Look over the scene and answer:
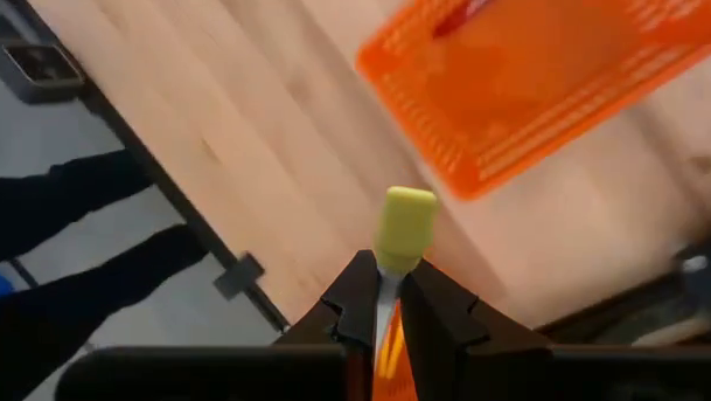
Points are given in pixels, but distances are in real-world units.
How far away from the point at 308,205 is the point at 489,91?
169 mm

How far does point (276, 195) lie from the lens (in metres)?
0.333

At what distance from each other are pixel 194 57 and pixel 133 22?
6.3cm

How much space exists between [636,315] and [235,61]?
35.2cm

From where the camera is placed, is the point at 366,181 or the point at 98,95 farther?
the point at 98,95

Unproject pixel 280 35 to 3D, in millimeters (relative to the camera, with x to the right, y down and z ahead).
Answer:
(-57, -126, 288)

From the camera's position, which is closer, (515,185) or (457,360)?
(457,360)

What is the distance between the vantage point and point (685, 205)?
250 mm

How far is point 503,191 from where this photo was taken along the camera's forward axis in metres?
0.279

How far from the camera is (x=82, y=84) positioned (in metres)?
0.336

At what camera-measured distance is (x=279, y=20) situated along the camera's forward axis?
0.933 feet

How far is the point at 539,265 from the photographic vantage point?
0.948 feet

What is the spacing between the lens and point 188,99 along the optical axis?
0.327m

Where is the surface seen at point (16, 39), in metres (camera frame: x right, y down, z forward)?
(-0.282, -0.134, 0.312)

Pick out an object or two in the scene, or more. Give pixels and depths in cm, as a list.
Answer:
- yellow-green eraser (406,226): 7.5 cm

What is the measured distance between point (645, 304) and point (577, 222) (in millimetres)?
70

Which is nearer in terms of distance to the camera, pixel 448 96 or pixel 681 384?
pixel 681 384

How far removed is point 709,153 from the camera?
23.7 cm
